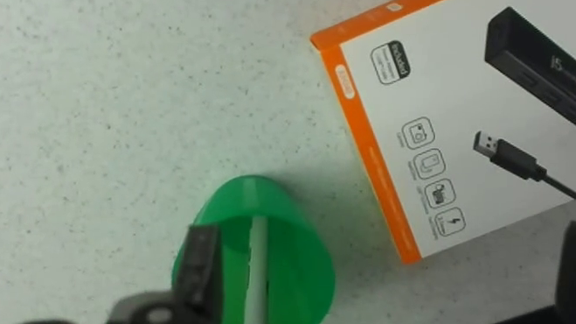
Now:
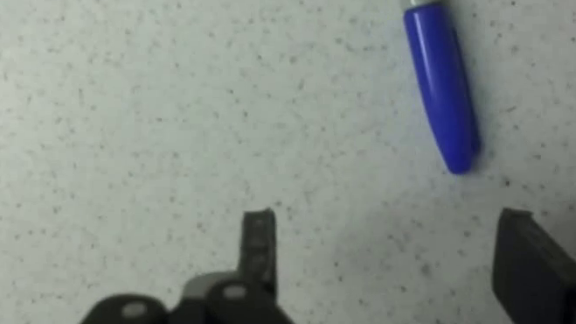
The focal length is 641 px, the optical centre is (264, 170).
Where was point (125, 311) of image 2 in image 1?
on the gripper
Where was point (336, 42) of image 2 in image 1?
[16, 29]
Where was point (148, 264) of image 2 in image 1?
out of view
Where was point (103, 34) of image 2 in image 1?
out of view
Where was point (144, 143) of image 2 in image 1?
out of view
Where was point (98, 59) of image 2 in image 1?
out of view
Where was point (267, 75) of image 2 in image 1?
out of view
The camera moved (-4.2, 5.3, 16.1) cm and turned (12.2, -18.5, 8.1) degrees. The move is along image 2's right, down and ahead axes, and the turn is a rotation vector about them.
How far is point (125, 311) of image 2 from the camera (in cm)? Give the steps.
Match in image 1: it moves with the camera, so can't triangulate
Estimated depth ≈ 11.4 cm
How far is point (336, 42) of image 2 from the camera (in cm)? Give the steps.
Match in image 1: (16, 29)
Lens distortion: small
Corrected for the turn = (16, 29) rotated by (-12.2, 18.5, -8.1) degrees = (230, 192)
Disparity in y = 192 - 42 = 150 px
Pixels from centre = 192 - 170 = 22 px
Depth = (focal length · move down - pixels from centre · move ahead) / disparity = (641 · 5.3 - 22 · 16.1) / 150 = (3397.3 - 354.2) / 150 = 3043.1 / 150 = 20.3 cm
